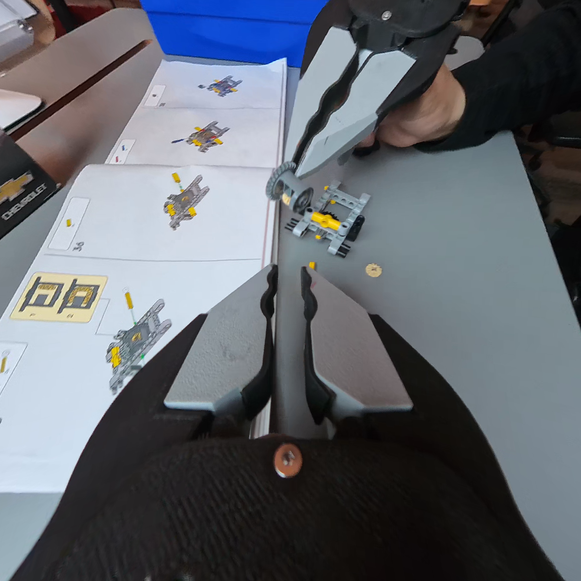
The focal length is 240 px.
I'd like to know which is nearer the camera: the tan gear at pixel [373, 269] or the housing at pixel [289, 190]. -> The housing is closer.
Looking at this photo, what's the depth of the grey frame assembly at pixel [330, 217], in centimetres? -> Roughly 20.1 centimetres from the viewpoint.
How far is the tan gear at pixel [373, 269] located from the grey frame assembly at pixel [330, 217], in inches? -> Close to 2.2 inches.
